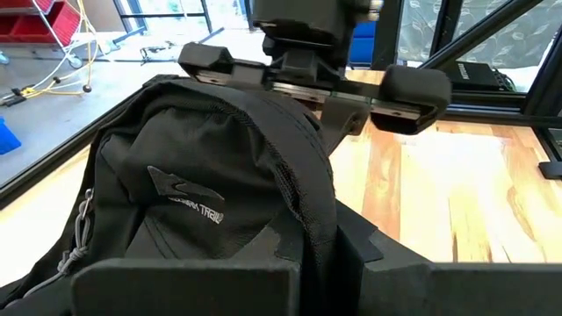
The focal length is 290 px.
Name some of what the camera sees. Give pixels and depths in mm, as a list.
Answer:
- fabric (320, 223): 78 mm

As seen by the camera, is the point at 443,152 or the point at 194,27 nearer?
the point at 443,152

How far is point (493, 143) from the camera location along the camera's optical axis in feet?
1.399

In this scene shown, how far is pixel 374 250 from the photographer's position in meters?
0.065

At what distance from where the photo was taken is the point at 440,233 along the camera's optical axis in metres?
0.319

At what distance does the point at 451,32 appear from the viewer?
3.800ft

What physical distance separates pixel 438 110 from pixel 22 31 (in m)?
4.156

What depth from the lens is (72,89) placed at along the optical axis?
2597 mm

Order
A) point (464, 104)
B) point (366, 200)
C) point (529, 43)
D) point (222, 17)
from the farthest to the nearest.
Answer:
point (222, 17)
point (529, 43)
point (464, 104)
point (366, 200)

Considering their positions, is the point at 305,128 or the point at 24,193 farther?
the point at 24,193

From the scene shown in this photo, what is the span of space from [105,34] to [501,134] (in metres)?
4.051

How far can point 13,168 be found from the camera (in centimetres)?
174.3

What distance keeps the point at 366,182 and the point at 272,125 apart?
12.58 inches

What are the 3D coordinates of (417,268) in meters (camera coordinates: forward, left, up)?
(0.043, -0.021, -0.017)

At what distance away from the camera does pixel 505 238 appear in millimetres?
307

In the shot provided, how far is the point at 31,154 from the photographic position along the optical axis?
184.0 centimetres

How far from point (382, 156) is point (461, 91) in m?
0.222

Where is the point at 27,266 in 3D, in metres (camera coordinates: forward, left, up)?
(0.329, 0.299, -0.123)
